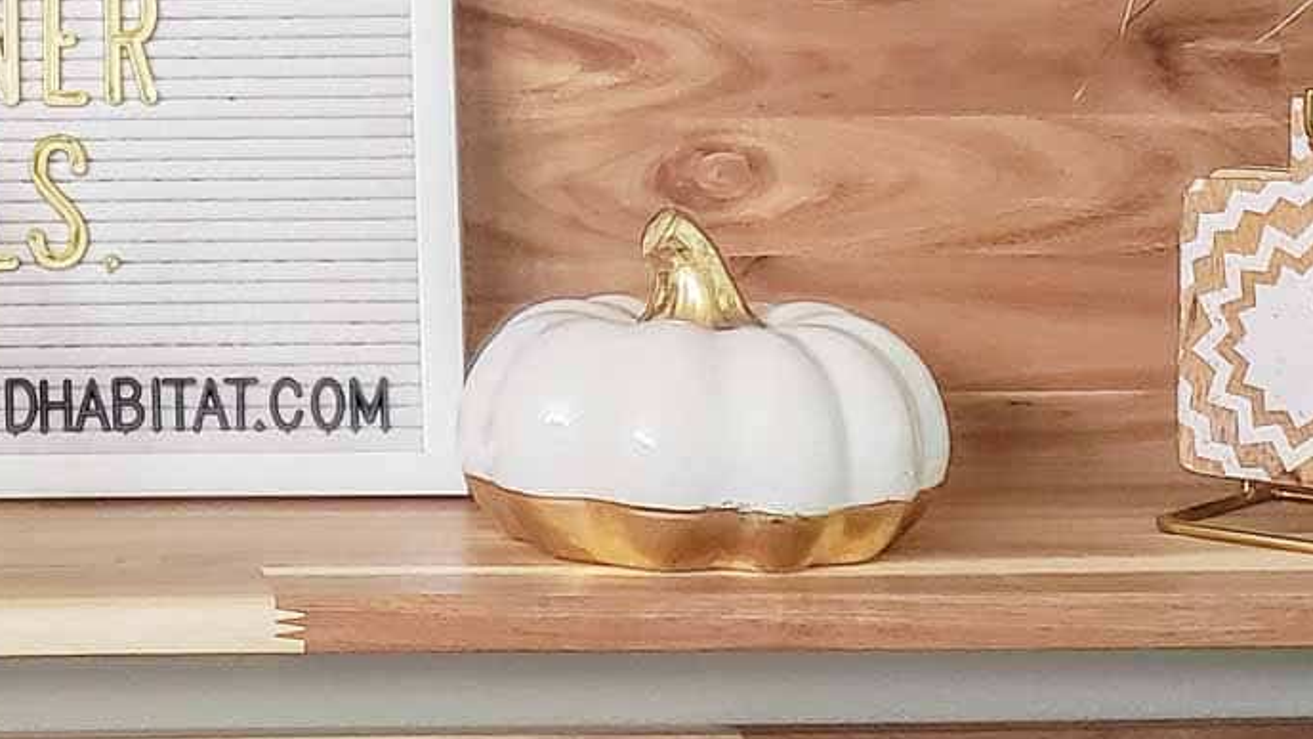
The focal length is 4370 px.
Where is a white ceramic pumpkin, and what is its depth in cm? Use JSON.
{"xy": [699, 424], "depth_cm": 146.5}
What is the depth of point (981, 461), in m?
1.65
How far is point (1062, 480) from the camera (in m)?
1.65
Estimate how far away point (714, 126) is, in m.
1.65
